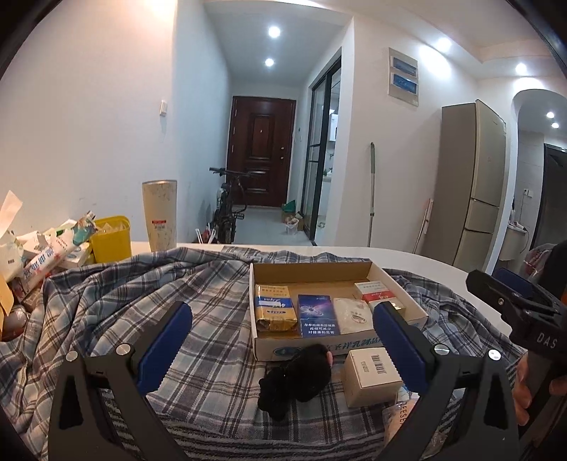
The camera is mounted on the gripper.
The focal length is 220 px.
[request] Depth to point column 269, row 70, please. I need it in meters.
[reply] 2.69 m
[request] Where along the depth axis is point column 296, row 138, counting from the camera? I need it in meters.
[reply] 3.63 m
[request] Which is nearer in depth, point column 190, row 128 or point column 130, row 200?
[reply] Point column 130, row 200
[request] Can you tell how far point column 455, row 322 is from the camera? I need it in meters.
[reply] 0.28 m
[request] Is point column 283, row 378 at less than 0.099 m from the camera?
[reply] No
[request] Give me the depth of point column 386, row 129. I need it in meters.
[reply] 1.40 m
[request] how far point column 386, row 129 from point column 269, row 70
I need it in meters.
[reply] 2.45 m
